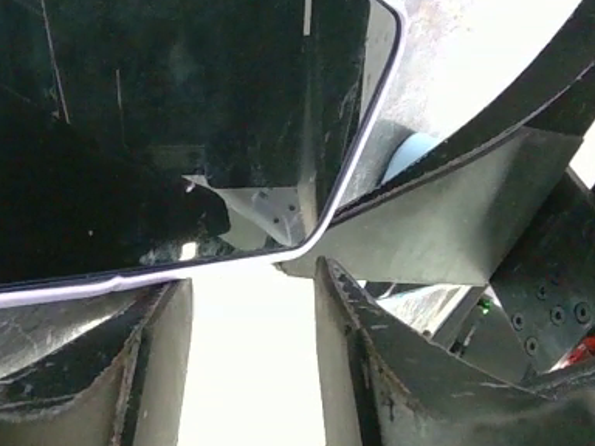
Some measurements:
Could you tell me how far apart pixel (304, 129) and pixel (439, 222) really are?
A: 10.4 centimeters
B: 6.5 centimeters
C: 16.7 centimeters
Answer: B
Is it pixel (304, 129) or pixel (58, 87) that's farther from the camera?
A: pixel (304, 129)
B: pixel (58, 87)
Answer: A
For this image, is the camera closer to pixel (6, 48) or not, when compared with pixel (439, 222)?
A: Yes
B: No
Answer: A
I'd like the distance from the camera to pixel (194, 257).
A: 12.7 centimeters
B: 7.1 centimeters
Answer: A
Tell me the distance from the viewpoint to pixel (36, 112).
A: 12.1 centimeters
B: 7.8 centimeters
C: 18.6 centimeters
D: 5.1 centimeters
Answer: B
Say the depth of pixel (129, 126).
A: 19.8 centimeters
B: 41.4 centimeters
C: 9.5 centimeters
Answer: C
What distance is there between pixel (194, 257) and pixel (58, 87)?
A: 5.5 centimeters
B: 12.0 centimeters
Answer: A
